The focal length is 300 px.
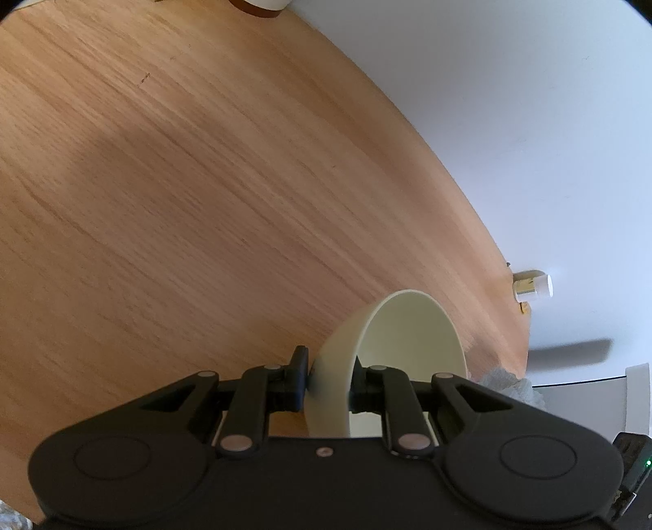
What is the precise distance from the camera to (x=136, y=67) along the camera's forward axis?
0.488 ft

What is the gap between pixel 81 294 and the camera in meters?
0.12

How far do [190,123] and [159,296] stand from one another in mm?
116

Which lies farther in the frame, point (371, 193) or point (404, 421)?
point (371, 193)

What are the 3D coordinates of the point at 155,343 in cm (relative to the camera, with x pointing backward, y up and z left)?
(-14.7, -4.3, 9.8)

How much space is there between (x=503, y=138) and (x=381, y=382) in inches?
13.71

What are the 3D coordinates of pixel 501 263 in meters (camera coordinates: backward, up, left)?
(-0.436, 0.004, -0.266)

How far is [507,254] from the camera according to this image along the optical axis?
0.45 m

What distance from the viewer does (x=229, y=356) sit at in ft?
0.56

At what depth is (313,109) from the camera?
24.9 cm

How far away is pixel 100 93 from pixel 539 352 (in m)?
0.90

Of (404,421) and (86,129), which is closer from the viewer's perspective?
(404,421)

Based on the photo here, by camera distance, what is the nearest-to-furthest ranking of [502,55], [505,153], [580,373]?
[502,55]
[505,153]
[580,373]

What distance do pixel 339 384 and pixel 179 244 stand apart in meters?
0.13

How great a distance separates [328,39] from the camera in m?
0.28

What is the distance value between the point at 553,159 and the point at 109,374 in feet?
1.55

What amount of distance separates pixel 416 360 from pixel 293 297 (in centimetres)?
9.2

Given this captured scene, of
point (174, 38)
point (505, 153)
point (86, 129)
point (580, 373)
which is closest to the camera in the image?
point (86, 129)

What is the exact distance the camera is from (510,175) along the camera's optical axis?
0.35 m

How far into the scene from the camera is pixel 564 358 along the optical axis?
581 mm

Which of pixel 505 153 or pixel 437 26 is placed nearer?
pixel 437 26

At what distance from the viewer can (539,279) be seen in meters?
0.43

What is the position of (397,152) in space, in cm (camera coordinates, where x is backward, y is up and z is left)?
(-31.4, 12.3, -7.0)
